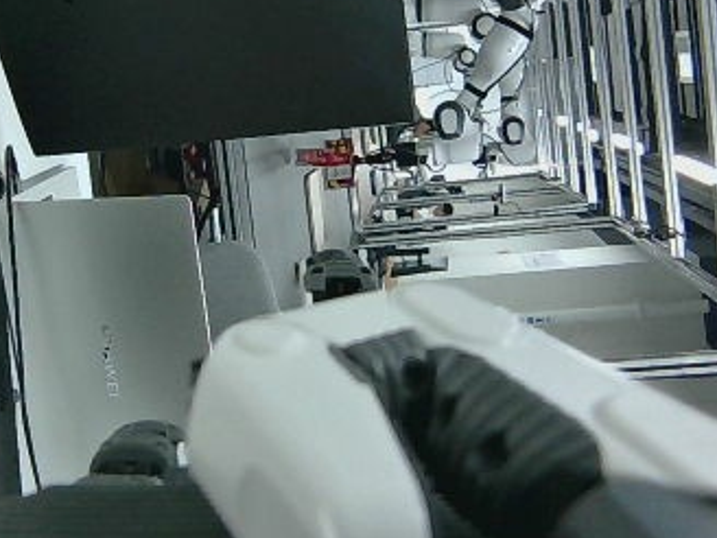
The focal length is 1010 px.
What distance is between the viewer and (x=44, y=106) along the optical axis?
844 mm

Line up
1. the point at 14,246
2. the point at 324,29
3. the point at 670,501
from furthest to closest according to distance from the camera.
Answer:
the point at 14,246 → the point at 324,29 → the point at 670,501

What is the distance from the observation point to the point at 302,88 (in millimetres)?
778

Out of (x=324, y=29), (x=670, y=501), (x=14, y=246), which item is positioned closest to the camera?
(x=670, y=501)

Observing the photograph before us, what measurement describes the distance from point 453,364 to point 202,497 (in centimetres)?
2.9

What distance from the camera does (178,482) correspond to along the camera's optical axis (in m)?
0.110

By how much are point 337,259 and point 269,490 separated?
0.099 metres

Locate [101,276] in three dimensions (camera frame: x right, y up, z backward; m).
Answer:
(-0.240, -0.008, -0.936)

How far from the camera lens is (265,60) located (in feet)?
2.525

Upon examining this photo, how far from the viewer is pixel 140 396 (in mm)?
953

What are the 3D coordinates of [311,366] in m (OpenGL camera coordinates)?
(-0.005, -0.009, -0.100)

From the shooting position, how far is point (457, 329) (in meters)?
0.110

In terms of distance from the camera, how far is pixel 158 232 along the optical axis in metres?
0.925

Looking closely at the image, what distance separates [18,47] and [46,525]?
2.594ft

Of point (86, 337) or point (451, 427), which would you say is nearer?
point (451, 427)

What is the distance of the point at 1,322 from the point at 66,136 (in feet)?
0.568

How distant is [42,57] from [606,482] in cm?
80.6

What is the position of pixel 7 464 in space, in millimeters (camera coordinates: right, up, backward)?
(-304, -170, -870)

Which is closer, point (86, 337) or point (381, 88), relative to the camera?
point (381, 88)

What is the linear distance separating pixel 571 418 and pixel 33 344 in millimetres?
894

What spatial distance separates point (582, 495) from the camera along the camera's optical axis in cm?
8.9

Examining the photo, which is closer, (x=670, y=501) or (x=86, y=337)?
(x=670, y=501)

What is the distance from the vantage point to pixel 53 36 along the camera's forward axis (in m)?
0.803
